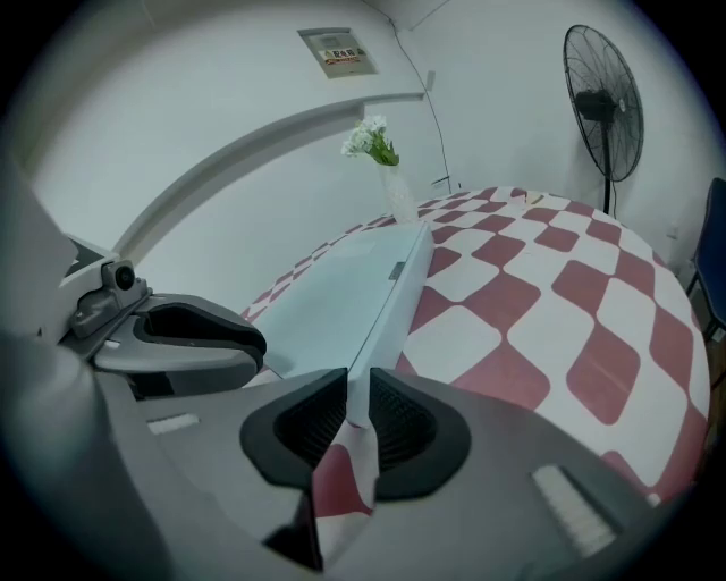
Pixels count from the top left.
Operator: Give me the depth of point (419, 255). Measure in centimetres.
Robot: roughly 23.3 cm
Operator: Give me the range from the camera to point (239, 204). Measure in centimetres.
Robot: roughly 84.3 cm
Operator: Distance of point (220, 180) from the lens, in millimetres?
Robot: roughly 744 mm
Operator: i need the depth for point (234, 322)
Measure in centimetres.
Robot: roughly 10.7 cm
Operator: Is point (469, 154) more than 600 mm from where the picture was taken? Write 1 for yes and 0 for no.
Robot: 1
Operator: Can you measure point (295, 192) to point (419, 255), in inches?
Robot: roughly 40.7 in
